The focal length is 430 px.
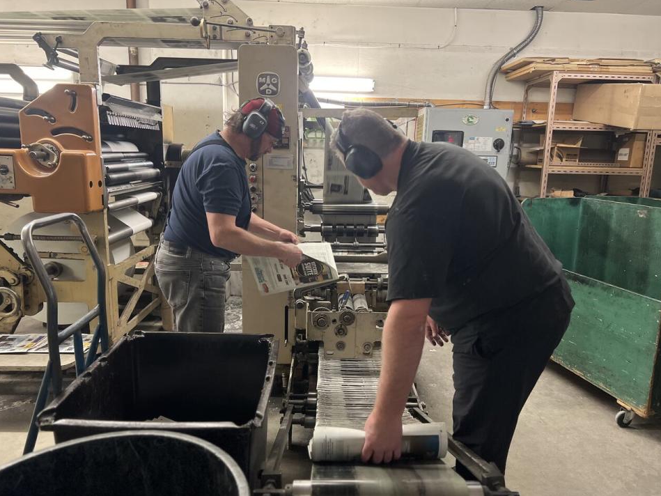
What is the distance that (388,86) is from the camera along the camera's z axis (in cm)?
442

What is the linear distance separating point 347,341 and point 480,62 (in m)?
3.57

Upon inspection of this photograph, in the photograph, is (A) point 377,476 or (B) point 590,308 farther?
(B) point 590,308

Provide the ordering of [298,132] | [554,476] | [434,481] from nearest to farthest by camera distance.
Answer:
1. [434,481]
2. [554,476]
3. [298,132]

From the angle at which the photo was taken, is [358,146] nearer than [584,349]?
Yes

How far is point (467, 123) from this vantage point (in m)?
3.89

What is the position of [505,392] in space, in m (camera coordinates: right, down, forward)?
(0.47, 0.39, 1.18)

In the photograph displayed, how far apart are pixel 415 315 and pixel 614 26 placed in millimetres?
4907

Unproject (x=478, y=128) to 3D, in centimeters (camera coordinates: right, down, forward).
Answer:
(133, -107, 390)

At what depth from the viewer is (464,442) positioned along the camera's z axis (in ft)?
4.04

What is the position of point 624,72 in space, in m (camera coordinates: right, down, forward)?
(2.62, -1.56, 3.86)

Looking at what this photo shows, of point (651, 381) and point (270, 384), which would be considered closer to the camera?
point (270, 384)

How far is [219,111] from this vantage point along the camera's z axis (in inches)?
165

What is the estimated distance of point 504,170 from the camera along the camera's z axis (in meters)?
3.99

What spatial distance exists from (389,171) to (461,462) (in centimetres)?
79

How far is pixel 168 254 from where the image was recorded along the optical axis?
6.25ft

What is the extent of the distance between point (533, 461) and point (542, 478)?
0.11 m

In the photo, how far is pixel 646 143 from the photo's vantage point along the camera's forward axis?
13.1 feet

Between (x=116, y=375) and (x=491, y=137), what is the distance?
3.63m

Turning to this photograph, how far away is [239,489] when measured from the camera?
2.38 ft

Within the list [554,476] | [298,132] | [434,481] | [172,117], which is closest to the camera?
[434,481]

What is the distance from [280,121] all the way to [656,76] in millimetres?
3879

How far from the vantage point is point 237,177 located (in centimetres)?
171
